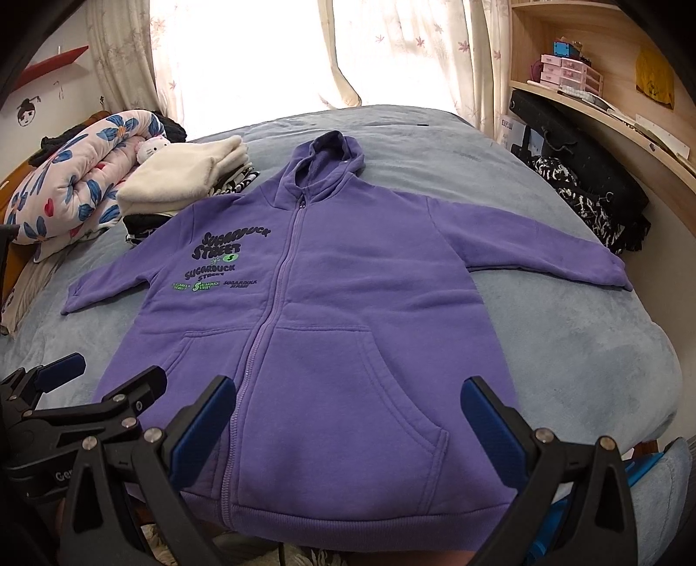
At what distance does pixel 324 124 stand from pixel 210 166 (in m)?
0.599

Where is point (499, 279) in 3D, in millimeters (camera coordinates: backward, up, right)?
(-306, 26, 192)

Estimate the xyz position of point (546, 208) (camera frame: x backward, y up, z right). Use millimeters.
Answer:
(-424, 190, 410)

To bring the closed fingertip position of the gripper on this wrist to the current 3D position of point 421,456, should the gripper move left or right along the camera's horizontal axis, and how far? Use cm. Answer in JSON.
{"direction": "right", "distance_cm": 5.2}

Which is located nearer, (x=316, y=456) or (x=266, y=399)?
(x=316, y=456)

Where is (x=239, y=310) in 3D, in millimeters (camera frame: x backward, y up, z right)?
(-304, -13, -135)

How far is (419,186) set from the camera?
1.585 ft

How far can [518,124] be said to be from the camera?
2.824 ft

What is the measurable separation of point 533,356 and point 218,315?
0.368 metres

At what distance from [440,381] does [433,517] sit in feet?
0.387

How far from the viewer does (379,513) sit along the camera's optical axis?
0.144m

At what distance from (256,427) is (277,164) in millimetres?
642

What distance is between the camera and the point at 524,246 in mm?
343

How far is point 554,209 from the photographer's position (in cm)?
42.4

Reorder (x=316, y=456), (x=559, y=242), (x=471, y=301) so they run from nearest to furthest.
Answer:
1. (x=316, y=456)
2. (x=471, y=301)
3. (x=559, y=242)

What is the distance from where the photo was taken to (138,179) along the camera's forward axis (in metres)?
0.408

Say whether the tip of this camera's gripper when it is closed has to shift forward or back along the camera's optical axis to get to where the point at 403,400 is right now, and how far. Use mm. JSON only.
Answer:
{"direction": "forward", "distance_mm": 77}

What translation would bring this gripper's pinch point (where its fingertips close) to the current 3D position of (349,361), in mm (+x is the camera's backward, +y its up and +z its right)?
(-114, -22, -2)

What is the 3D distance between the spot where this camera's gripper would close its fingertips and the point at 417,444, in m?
0.102

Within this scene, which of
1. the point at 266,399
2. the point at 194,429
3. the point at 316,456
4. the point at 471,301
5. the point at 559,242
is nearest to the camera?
the point at 194,429

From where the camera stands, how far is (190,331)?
287mm

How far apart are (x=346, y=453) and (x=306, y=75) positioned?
1387mm

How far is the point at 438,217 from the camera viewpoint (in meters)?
0.398

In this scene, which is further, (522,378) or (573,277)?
(573,277)

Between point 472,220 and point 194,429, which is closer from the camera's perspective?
point 194,429

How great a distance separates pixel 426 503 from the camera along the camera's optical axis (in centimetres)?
14.5

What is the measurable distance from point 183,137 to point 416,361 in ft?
4.835
